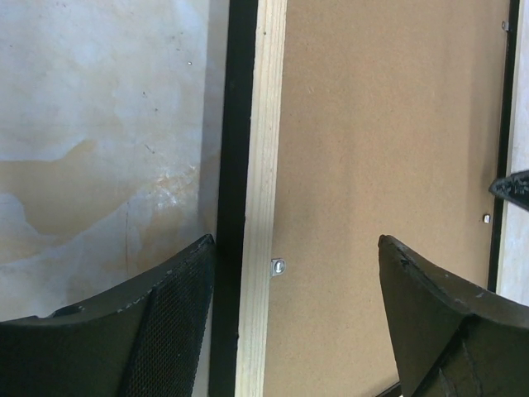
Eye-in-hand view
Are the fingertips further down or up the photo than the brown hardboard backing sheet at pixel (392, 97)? In the photo, the fingertips appear further down.
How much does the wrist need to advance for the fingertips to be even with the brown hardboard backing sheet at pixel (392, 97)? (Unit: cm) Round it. 12cm forward.
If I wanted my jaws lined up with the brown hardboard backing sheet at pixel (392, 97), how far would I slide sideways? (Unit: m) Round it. Roughly 0.06m right.
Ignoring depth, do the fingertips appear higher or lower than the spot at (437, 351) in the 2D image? In the 2D image, the fingertips appear higher than the spot at (437, 351).
